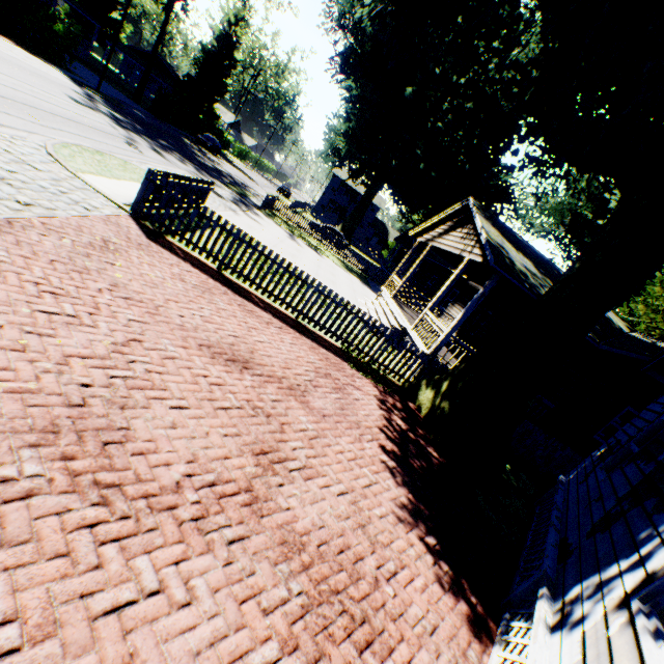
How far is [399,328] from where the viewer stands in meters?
13.8

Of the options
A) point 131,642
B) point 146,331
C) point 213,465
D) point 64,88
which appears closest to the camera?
point 131,642

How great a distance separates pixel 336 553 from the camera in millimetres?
3816

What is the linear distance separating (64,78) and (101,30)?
62081mm

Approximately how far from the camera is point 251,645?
2627 mm

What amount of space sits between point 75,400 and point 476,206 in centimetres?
1411

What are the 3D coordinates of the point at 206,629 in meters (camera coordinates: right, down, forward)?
(-0.96, 2.28, 2.55)

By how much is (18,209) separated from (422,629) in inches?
338

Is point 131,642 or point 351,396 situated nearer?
point 131,642

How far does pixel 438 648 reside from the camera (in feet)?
11.8

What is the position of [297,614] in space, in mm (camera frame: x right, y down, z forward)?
(-316, 2571, 3020)

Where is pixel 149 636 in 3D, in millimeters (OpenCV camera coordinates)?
(-1275, 2132, 2324)

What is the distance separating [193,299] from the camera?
6809 millimetres

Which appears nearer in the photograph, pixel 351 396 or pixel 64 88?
pixel 351 396

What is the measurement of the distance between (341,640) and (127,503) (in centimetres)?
233

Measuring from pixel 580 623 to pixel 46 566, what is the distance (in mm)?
4332

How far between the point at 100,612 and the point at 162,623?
43 centimetres

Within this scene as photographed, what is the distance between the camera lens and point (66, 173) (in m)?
8.09

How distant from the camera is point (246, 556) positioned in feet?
10.4

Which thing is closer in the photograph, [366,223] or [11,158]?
[11,158]

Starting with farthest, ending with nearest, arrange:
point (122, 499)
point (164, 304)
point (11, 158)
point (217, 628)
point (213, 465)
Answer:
point (11, 158) > point (164, 304) > point (213, 465) > point (122, 499) > point (217, 628)

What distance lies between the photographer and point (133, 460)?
3.29 meters

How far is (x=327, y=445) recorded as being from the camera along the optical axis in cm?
542
